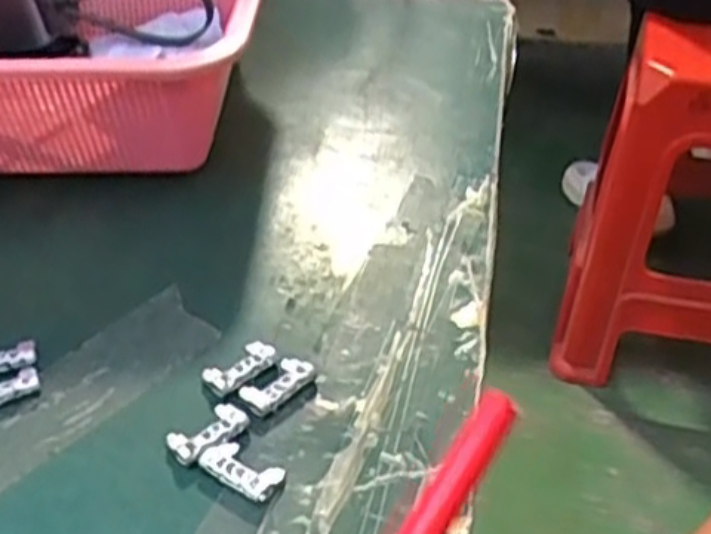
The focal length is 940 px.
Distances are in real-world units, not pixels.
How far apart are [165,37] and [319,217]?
0.585 ft

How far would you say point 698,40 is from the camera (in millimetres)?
1165

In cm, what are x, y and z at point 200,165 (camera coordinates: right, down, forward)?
(-8.1, -5.3, 49.6)

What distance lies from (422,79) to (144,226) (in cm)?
20.5

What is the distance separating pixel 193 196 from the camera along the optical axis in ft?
1.60

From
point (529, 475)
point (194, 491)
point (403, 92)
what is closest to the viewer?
point (194, 491)

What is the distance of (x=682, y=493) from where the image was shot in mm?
1232

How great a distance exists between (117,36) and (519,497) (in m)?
0.84

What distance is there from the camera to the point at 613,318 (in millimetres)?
1337

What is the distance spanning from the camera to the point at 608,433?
1320 millimetres

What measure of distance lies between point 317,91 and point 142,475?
0.29 meters

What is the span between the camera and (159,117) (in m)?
0.46

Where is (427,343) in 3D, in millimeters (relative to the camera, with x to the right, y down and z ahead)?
(31, 33, 404)

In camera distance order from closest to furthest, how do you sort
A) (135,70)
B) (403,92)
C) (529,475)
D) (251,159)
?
(135,70), (251,159), (403,92), (529,475)

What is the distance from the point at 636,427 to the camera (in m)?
1.34

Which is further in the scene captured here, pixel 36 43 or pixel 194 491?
pixel 36 43

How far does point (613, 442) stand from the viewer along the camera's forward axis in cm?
130.4

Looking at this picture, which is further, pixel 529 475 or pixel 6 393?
pixel 529 475

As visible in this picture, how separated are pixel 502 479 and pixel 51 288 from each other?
87.8 cm

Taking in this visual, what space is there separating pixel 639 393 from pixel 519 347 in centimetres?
18.8

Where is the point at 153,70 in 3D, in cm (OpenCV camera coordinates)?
(-9.3, -9.0, 43.2)

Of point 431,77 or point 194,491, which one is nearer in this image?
point 194,491

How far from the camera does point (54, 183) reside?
0.50m
